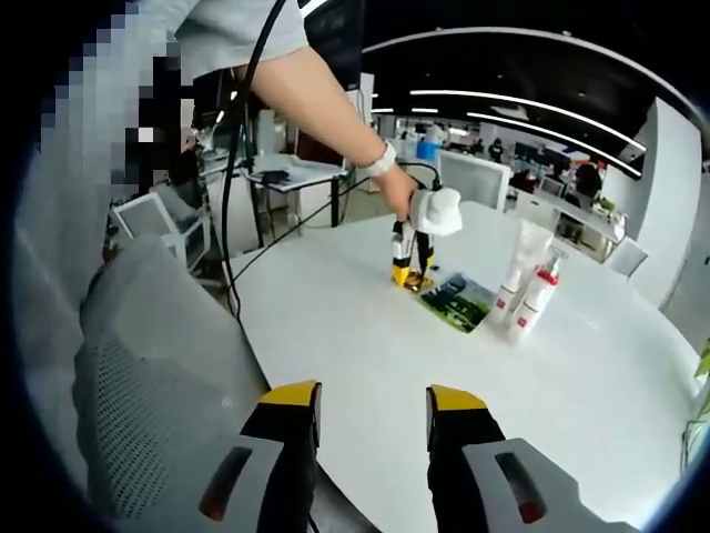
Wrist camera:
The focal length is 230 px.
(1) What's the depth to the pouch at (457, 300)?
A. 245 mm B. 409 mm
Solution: B
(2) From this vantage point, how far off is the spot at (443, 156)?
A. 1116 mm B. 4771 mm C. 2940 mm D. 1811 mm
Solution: A
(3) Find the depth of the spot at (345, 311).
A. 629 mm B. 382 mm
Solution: B
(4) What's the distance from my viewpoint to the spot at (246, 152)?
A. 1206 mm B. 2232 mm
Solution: A
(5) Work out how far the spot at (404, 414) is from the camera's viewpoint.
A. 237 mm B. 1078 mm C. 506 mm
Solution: A
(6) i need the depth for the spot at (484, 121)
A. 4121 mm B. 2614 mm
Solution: A
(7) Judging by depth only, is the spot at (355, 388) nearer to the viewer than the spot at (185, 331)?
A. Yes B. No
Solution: B
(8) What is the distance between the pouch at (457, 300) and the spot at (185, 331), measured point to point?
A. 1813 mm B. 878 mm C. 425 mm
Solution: C
